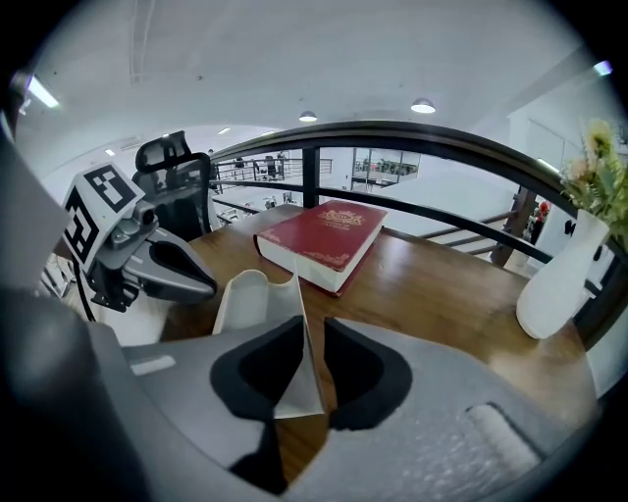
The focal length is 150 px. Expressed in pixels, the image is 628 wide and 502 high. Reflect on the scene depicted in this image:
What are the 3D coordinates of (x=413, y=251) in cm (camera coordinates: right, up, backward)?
(21.7, -1.0, -28.3)

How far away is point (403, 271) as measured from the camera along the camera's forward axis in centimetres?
23.5

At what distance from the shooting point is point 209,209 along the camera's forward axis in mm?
730

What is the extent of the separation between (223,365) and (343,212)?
34.3 centimetres

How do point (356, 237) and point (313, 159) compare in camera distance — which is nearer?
point (356, 237)

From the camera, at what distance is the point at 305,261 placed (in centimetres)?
19.6

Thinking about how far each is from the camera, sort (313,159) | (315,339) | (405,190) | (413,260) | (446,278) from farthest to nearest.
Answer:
(405,190)
(313,159)
(413,260)
(446,278)
(315,339)

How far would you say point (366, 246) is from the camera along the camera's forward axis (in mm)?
250

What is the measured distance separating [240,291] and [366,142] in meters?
0.487

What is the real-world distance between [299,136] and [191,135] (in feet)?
16.639

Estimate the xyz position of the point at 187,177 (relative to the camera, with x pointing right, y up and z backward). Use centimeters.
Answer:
(-65.6, 36.2, -60.3)

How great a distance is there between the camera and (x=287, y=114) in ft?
11.880

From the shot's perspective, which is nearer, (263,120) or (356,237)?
(356,237)

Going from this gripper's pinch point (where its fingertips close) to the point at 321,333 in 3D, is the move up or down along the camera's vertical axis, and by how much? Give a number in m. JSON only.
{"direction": "down", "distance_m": 0.045}

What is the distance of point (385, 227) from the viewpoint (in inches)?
14.87

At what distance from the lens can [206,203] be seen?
67.3cm

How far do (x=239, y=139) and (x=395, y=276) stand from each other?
5774 mm

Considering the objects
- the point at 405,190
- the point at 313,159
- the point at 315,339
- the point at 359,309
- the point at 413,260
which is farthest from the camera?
the point at 405,190

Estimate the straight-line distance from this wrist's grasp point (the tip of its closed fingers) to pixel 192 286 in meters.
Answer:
0.123

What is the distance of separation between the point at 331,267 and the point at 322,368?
110mm

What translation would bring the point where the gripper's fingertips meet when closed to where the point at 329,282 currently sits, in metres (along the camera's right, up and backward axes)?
(0.028, 0.006, -0.081)

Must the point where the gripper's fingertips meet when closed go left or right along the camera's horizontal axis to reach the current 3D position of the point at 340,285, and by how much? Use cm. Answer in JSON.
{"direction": "right", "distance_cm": 4.5}

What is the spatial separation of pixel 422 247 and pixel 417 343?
31.2 centimetres

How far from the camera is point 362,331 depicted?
0.261ft

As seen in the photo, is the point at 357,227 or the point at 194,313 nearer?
the point at 194,313

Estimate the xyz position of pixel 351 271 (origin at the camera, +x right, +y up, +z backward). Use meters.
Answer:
(0.061, -0.038, -0.224)

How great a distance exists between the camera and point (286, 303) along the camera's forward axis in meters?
0.167
